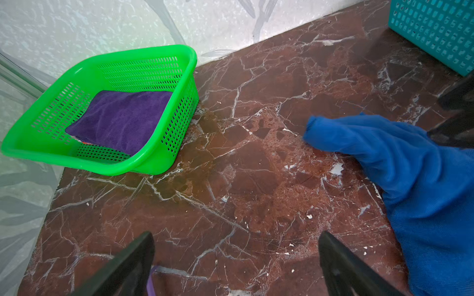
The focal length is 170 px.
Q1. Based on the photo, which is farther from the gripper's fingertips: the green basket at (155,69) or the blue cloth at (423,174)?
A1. green basket

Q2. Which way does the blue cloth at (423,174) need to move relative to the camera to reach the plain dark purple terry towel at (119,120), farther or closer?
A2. farther

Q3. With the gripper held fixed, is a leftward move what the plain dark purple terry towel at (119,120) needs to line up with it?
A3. no

